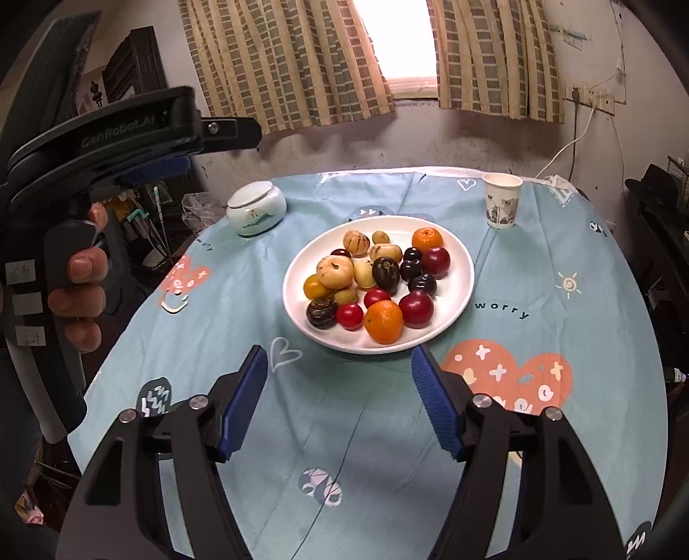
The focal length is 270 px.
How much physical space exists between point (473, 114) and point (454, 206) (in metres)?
0.65

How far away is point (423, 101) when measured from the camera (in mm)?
805

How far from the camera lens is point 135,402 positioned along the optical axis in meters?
0.29

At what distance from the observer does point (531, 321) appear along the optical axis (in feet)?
0.83

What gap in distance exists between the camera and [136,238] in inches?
94.42

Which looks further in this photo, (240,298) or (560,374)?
(240,298)

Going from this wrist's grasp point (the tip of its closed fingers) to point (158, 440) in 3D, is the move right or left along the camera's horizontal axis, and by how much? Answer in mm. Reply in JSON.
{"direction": "left", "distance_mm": 60}

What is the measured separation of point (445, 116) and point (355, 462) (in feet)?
3.56

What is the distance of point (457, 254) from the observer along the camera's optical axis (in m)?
0.34

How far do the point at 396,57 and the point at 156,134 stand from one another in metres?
1.08

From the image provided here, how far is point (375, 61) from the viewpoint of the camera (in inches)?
27.91

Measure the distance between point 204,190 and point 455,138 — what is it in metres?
1.52

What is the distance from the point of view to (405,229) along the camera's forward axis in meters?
0.41

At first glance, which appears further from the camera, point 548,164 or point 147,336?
point 548,164

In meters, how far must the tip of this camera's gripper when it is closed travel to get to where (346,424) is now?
0.15

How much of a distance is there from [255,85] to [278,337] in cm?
115.1

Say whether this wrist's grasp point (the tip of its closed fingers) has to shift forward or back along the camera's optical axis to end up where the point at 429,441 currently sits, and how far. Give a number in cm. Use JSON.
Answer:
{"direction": "forward", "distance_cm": 7.6}

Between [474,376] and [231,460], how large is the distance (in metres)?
0.28

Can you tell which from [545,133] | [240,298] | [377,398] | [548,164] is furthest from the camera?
[548,164]

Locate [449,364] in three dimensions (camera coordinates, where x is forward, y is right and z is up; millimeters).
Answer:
(256, 115, -88)

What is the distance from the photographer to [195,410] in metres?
0.07

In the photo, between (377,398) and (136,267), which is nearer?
(377,398)

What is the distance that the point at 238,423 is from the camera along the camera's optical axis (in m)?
0.08

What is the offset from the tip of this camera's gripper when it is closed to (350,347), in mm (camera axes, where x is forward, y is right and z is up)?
(135, 8, -31)

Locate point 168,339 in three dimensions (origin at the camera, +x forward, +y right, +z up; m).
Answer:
(0.373, -0.294, -0.098)

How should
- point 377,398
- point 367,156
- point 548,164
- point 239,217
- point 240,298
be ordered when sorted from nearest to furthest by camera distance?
point 377,398, point 240,298, point 239,217, point 548,164, point 367,156

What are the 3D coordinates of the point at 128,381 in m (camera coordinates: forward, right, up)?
(0.317, -0.361, -0.170)
